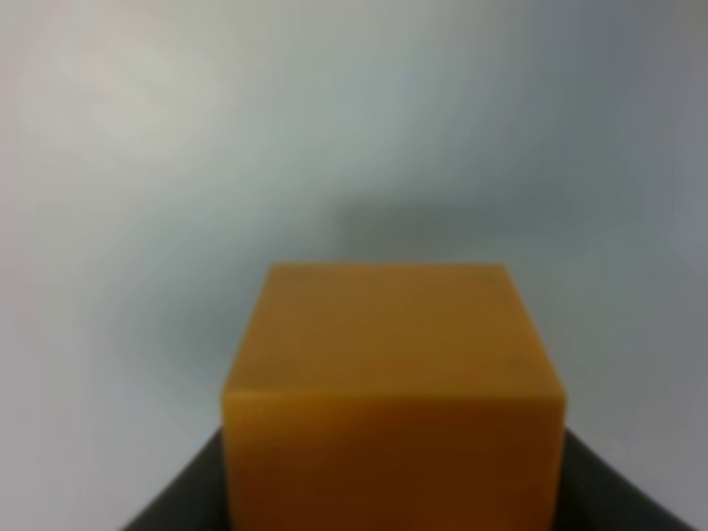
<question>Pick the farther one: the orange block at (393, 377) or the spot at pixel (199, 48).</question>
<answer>spot at pixel (199, 48)</answer>
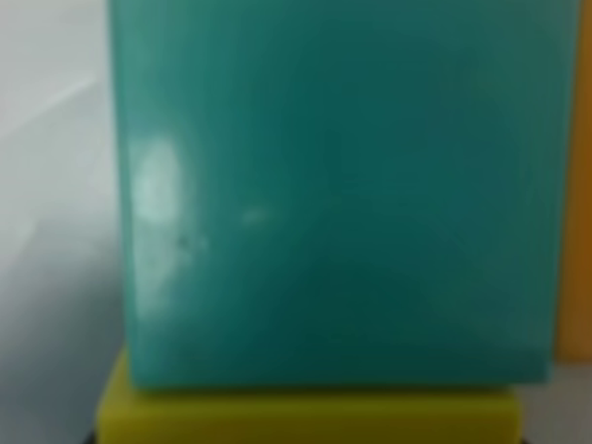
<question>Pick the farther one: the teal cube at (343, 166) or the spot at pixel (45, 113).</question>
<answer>spot at pixel (45, 113)</answer>
